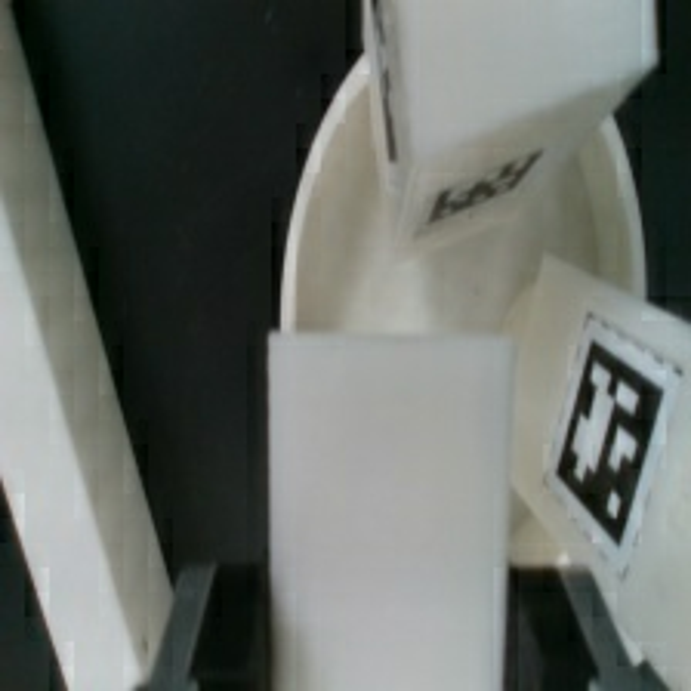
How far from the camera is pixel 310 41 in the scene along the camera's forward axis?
0.157m

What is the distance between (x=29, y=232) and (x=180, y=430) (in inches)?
2.21

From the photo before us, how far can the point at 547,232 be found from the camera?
0.160 metres

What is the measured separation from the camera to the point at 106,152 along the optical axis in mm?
158

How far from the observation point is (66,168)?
0.517ft

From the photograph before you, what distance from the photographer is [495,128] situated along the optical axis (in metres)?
0.073

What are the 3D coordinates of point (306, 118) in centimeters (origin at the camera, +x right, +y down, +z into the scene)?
(-1.4, -4.1, 16.0)

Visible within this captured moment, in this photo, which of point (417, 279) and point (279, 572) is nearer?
point (279, 572)

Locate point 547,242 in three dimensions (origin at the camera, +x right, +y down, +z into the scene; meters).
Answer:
(0.065, -0.018, 0.160)

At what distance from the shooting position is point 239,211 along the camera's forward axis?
0.162 meters

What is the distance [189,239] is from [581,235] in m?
0.129

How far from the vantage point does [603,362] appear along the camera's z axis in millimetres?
115

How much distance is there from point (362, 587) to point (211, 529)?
0.111 metres

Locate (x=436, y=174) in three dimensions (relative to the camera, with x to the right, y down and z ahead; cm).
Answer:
(1.4, -1.5, 8.1)

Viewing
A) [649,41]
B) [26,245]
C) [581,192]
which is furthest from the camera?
[581,192]

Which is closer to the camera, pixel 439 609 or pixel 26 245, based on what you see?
pixel 439 609

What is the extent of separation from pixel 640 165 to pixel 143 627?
0.603ft

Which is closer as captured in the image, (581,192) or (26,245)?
(26,245)

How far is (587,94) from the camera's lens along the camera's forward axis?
7.4 centimetres

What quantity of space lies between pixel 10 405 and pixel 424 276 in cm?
12.2

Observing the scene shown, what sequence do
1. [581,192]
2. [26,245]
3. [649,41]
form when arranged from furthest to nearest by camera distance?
1. [581,192]
2. [26,245]
3. [649,41]

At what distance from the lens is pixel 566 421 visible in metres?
0.123

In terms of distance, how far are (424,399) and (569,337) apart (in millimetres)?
71
